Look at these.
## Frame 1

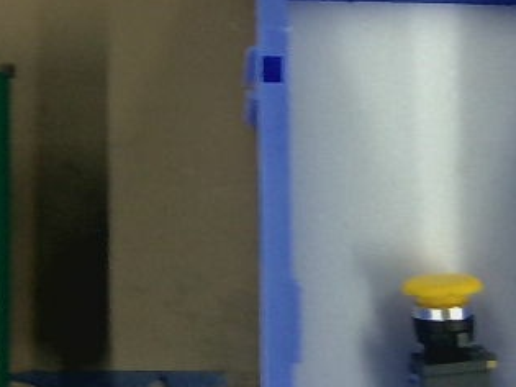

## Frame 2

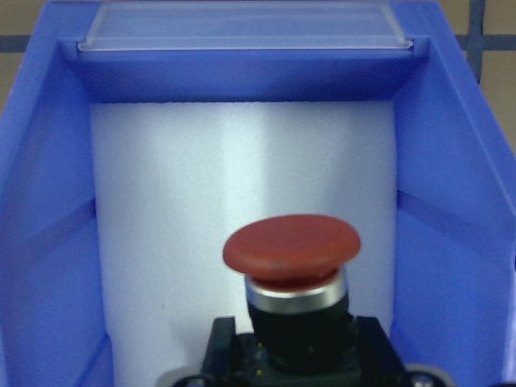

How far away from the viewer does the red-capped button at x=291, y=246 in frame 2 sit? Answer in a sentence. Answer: From where the picture was taken, the red-capped button at x=291, y=246 in frame 2 is about 5.5 in away.
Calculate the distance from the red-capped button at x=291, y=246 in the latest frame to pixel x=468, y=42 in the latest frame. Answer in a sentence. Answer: The straight-line distance between the red-capped button at x=291, y=246 in the latest frame and pixel x=468, y=42 in the latest frame is 8.8 in.
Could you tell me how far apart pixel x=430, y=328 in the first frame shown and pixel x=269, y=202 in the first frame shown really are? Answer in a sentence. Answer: The straight-line distance between pixel x=430, y=328 in the first frame shown and pixel x=269, y=202 in the first frame shown is 5.2 in.
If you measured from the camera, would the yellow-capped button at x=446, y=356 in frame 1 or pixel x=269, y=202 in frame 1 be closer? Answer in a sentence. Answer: For the yellow-capped button at x=446, y=356 in frame 1 versus pixel x=269, y=202 in frame 1, closer to the camera is pixel x=269, y=202 in frame 1.
